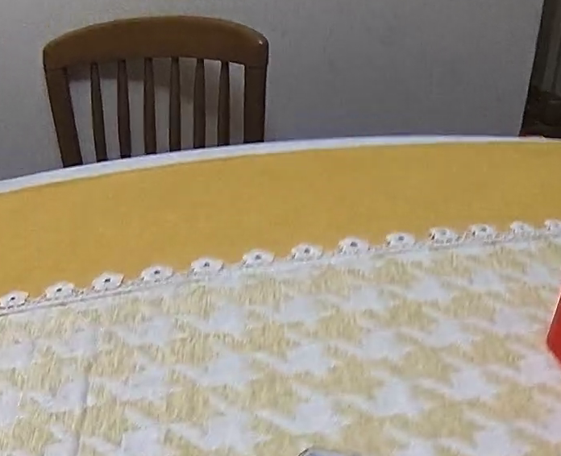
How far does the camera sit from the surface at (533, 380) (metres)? around 0.318 m
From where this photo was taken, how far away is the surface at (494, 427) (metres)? around 0.290 m
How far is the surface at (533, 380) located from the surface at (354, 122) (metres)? around 1.070 m
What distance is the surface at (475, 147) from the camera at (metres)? around 0.594 m
